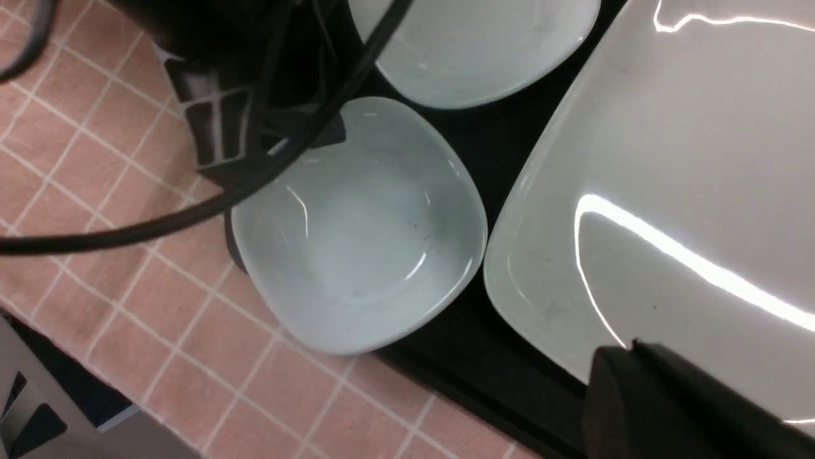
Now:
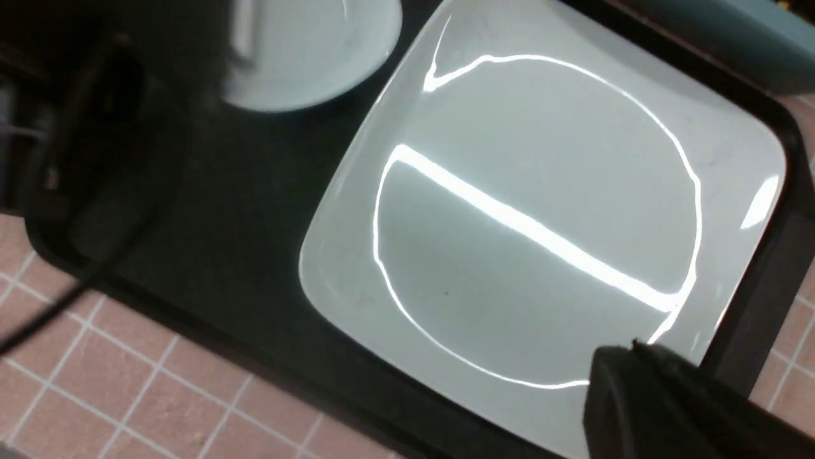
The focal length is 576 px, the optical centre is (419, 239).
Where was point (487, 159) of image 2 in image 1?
[704, 147]
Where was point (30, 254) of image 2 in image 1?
[226, 265]
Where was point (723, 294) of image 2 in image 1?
out of view
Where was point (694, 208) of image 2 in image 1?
out of view
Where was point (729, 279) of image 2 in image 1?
out of view
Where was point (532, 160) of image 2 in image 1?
[764, 145]
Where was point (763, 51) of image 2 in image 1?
out of view
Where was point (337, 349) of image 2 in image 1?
[529, 368]
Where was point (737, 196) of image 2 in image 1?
out of view
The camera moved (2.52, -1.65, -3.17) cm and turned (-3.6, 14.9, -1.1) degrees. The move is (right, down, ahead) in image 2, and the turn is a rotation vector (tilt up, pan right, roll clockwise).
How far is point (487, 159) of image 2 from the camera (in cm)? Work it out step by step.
Same point in image 1: (704, 147)
Lens distortion: small
Corrected for the turn = (704, 147) rotated by (3.6, -14.9, 1.1) degrees = (539, 123)
Shift in x = 539 - 487 = 52 px
Pixels from centre = 539 - 419 = 120 px
Depth = (focal length × move right - pixels from centre × move ahead) / shift = (576 × 2.52 - 120 × (-3.17)) / 52 = (1451.52 - (-380.4)) / 52 = 1831.92 / 52 = 35.2 cm
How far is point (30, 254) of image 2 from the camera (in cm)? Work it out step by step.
Same point in image 1: (226, 265)
Lens distortion: small
Corrected for the turn = (226, 265) rotated by (3.6, -14.9, 1.1) degrees = (39, 224)
Shift in y = 224 - 254 = -30 px
Pixels from centre = 224 - 239 = -15 px
Depth = (focal length × move down - pixels from centre × move ahead) / shift = (576 × (-1.65) - (-15) × (-3.17)) / (-30) = (-950.4 - 47.55) / (-30) = -997.95 / (-30) = 33.3 cm
